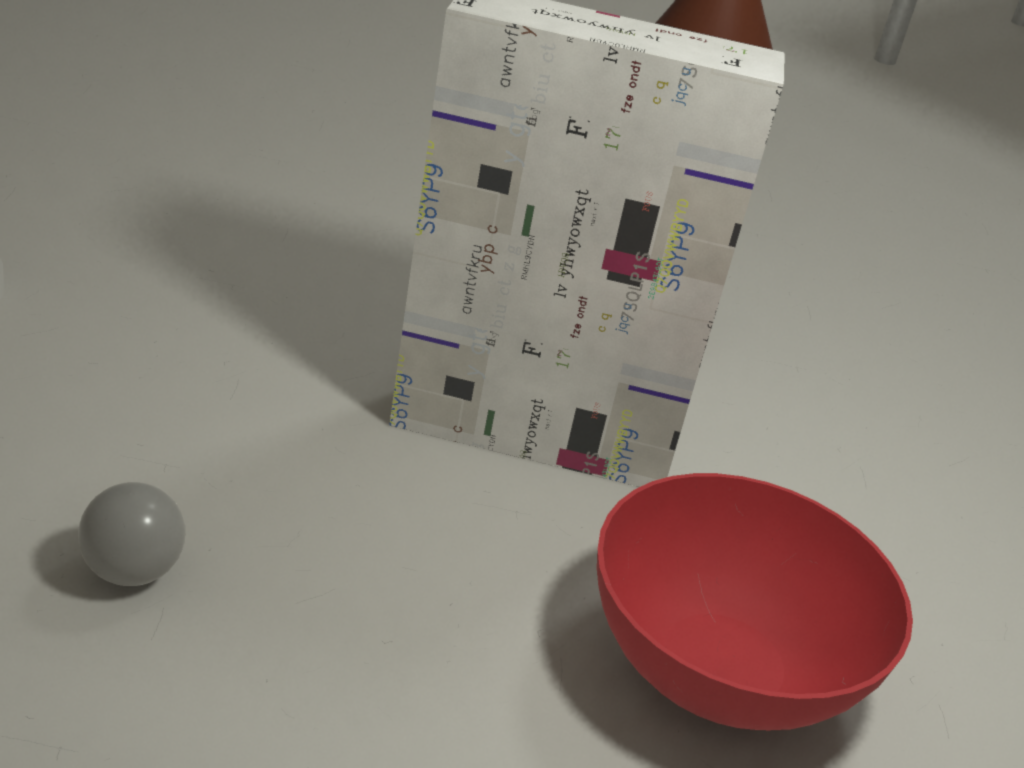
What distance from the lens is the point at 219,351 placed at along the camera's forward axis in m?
0.922

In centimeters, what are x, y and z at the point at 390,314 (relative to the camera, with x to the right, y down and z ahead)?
(-9.3, -5.3, 99.8)

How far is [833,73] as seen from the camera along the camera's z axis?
161.2 cm

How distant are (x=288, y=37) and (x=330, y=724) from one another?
3.089 feet

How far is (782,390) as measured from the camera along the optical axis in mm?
1000

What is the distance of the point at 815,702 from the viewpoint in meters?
0.648

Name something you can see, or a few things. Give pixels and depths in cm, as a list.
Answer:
- bowl (749,600): 78.6 cm
- ball (131,534): 69.2 cm

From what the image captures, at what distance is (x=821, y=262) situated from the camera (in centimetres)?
118.7

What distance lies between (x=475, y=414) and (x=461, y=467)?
0.119ft

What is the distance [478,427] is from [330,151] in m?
0.442

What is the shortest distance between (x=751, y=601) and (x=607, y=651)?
10.1cm

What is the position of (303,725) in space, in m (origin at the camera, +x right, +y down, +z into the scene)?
(-0.106, 0.174, 0.667)

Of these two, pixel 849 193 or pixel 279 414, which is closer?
pixel 279 414

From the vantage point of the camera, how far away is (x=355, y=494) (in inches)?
32.28

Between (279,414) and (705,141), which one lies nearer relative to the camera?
(705,141)

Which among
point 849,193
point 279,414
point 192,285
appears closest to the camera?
point 279,414

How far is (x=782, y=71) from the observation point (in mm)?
723

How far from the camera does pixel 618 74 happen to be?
2.370 feet
